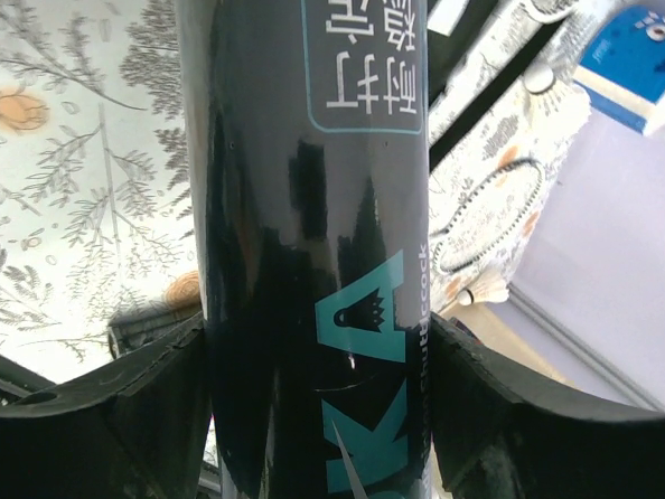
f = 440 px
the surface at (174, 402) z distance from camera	9.4 centimetres.
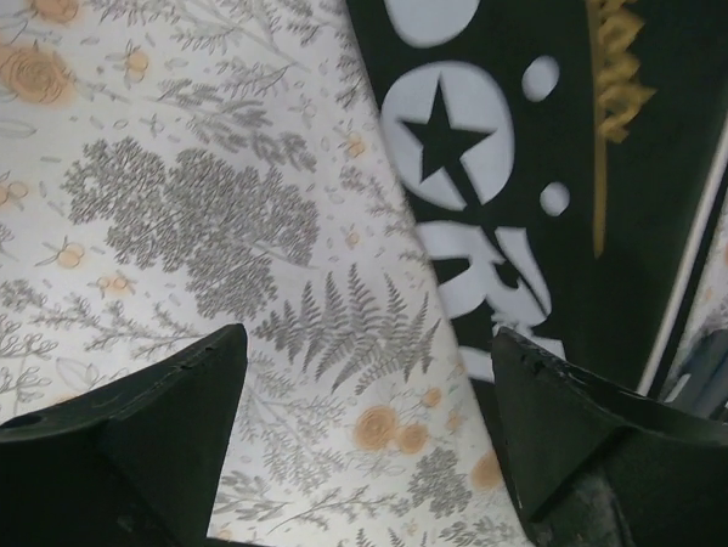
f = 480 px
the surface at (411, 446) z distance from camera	41.0 centimetres.
